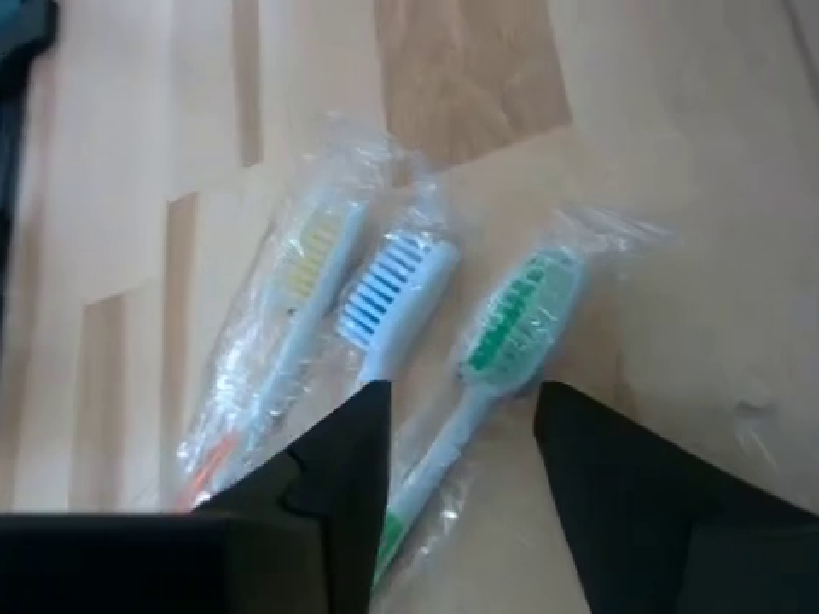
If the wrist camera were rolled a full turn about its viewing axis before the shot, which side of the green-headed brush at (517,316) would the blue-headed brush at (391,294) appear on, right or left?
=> Left.
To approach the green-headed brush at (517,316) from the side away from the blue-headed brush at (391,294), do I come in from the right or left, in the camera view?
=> Right.
